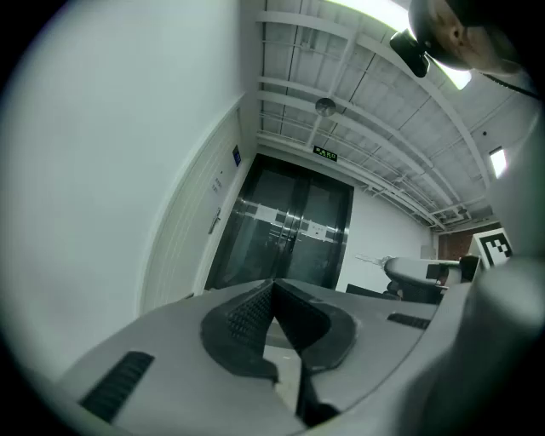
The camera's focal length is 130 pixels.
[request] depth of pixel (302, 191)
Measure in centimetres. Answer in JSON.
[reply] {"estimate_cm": 217.3}
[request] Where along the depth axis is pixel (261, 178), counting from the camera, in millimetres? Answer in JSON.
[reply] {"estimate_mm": 2188}
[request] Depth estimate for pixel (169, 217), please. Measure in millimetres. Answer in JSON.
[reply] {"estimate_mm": 716}
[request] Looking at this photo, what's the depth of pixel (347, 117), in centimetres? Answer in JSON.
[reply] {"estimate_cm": 114.4}
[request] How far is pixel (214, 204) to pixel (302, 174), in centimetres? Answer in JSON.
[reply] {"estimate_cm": 162.9}
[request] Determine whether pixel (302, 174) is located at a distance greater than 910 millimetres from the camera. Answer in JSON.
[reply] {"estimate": true}
